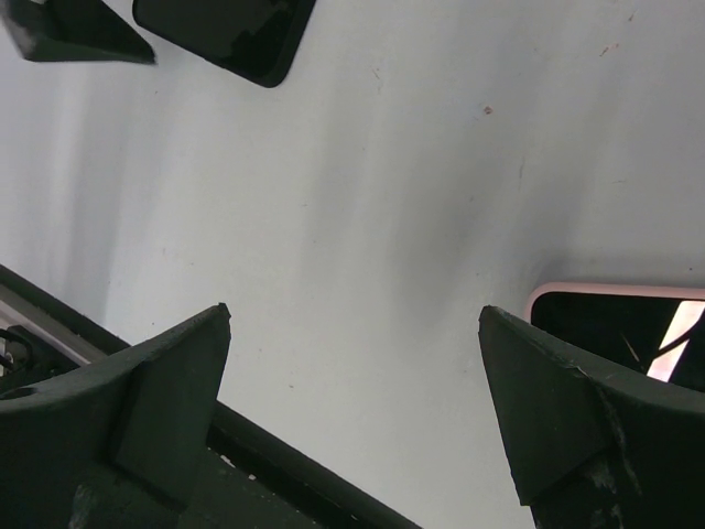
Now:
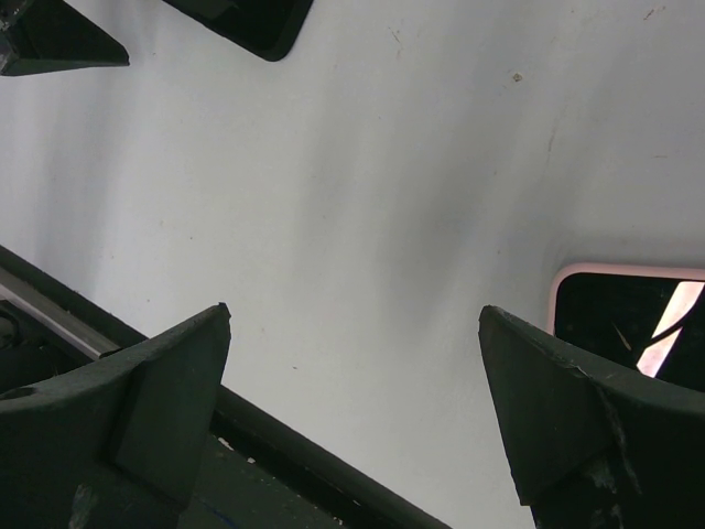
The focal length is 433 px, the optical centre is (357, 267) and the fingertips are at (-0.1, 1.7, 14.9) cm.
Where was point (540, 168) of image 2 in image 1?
[512, 193]
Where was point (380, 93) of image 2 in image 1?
[366, 121]
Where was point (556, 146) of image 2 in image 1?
[527, 172]
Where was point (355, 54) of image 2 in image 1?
[342, 84]
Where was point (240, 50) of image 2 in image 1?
[238, 78]
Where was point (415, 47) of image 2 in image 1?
[395, 82]
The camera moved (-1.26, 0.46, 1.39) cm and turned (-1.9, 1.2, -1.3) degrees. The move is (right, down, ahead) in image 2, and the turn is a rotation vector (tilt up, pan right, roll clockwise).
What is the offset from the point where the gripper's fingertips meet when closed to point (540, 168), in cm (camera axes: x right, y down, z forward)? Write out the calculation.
In image 1: (512, 193)
Lens distortion: small
Corrected for the turn = (512, 193) rotated by (1.9, -1.2, 1.3) degrees = (505, 182)
Disparity in x = 505 − 540 = -35 px
Pixels from centre = 505 − 357 = 148 px
Depth = (focal length × move right − pixels from centre × move ahead) ÷ disparity = (433 × (-1.26) − 148 × 1.39) ÷ (-35) = (-545.58 − 205.72) ÷ (-35) = -751.3 ÷ (-35) = 21.5 cm
Right of the camera = (x − centre x) × depth ÷ focal length = (540 − 357) × 21.5 ÷ 433 = 9.1 cm
Down from the camera = (y − centre y) × depth ÷ focal length = (168 − 267) × 21.5 ÷ 433 = -4.9 cm
Offset = (right, down, depth) − fingertips = (9.1, -4.9, 21.5) − (-0.1, 1.7, 14.9) = (9.2, -6.6, 6.6) cm
Would the fingertips close on that exact spot? no
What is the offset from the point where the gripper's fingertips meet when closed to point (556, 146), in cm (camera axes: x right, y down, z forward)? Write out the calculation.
In image 1: (527, 172)
Lens distortion: small
Corrected for the turn = (527, 172) rotated by (1.9, -1.2, 1.3) degrees = (520, 161)
Disparity in x = 520 − 556 = -36 px
Pixels from centre = 520 − 357 = 163 px
Depth = (focal length × move right − pixels from centre × move ahead) ÷ disparity = (433 × (-1.26) − 163 × 1.39) ÷ (-36) = (-545.58 − 226.57) ÷ (-36) = -772.15 ÷ (-36) = 21.4 cm
Right of the camera = (x − centre x) × depth ÷ focal length = (556 − 357) × 21.4 ÷ 433 = 9.8 cm
Down from the camera = (y − centre y) × depth ÷ focal length = (146 − 267) × 21.4 ÷ 433 = -6.0 cm
Offset = (right, down, depth) − fingertips = (9.8, -6.0, 21.4) − (-0.1, 1.7, 14.9) = (9.9, -7.7, 6.5) cm
Would the fingertips close on that exact spot? no
